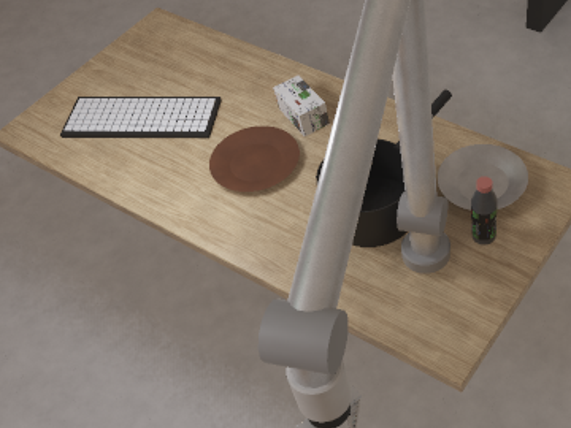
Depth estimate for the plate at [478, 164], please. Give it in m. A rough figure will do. 1.7 m
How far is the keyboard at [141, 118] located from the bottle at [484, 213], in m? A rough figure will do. 0.9 m
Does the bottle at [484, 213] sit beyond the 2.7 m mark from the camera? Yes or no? no
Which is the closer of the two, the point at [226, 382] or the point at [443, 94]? the point at [443, 94]
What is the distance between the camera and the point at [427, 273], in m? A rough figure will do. 1.5 m
